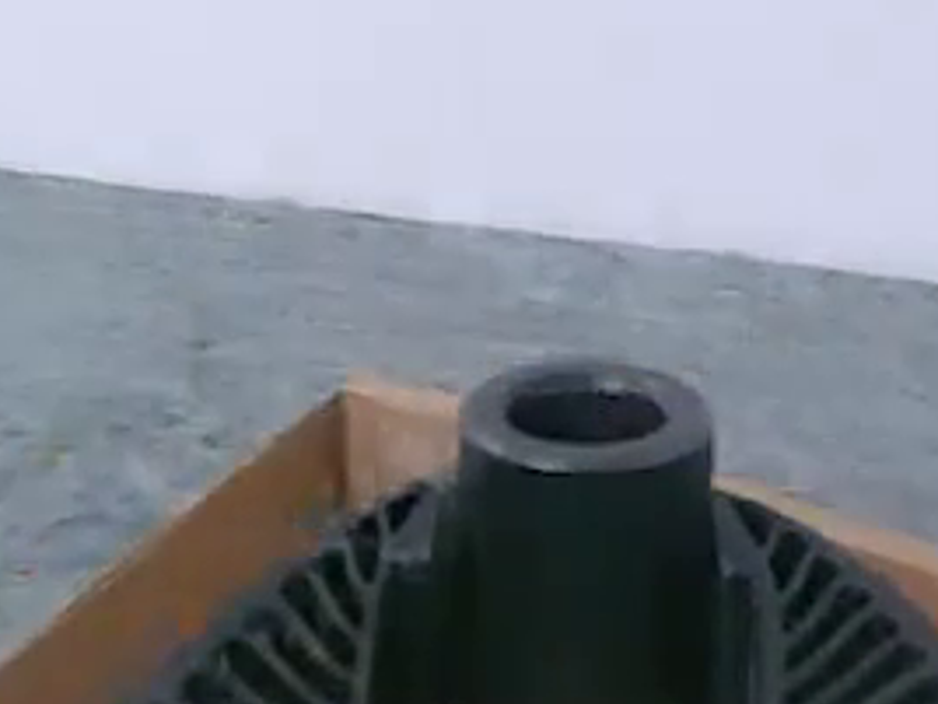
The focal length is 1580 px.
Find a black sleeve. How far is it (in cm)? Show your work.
Position in the image: (579, 653)
Edge pixels: (432, 628), (715, 628)
Size in pixels = 715 − 432 = 283 px
True size ≈ 2.1 cm
Distance = focal length × true size ÷ size in pixels = 1580 × 2.1 ÷ 283 = 11.7 cm
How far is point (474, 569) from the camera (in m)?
0.117
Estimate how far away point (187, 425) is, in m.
0.370
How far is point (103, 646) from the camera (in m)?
0.250
